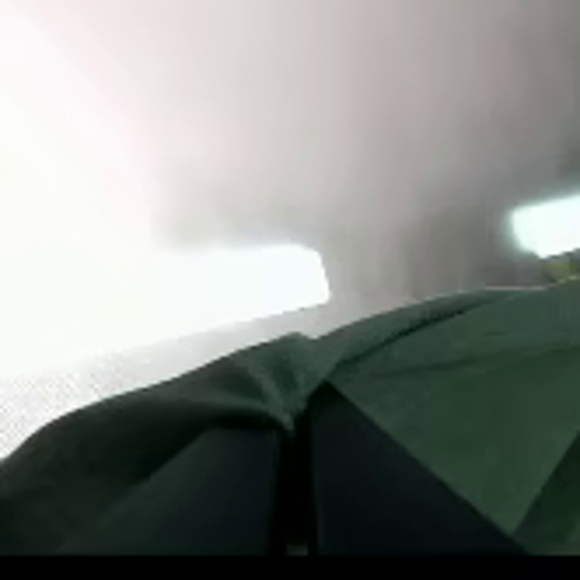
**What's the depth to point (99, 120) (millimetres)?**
Roughly 321 millimetres from the viewpoint.

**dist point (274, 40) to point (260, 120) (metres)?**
That's roughly 0.041 metres.

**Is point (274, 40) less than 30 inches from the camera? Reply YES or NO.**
YES

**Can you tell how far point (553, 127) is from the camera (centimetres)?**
It's about 44.9 centimetres away.

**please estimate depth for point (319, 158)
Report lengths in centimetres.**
Close to 36.8 centimetres.

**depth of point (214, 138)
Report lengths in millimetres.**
Depth: 345 millimetres.

